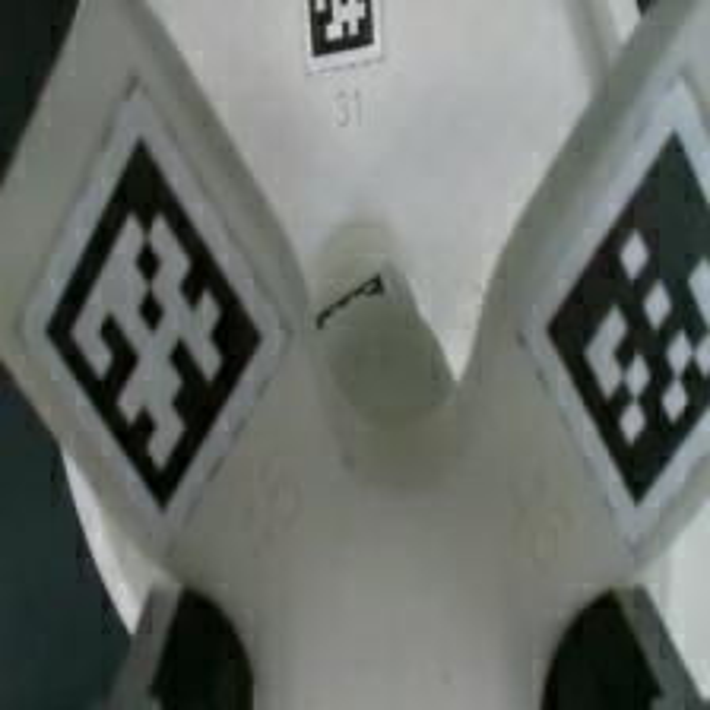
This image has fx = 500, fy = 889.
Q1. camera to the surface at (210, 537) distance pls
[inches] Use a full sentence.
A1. The distance from the camera to the surface at (210, 537) is 2.7 inches.

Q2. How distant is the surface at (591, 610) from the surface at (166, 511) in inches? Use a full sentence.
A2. The vector from the surface at (166, 511) to the surface at (591, 610) has a length of 2.3 inches.

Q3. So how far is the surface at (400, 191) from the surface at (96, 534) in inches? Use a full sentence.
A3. The surface at (400, 191) and the surface at (96, 534) are 4.8 inches apart.

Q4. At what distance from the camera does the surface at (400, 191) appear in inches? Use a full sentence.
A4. The camera sees the surface at (400, 191) at a depth of 6.7 inches.

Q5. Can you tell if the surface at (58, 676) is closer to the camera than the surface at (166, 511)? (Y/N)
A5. N

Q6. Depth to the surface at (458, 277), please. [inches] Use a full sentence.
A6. From where the picture was taken, the surface at (458, 277) is about 7.0 inches away.

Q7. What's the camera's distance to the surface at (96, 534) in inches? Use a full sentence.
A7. From where the picture was taken, the surface at (96, 534) is about 6.7 inches away.

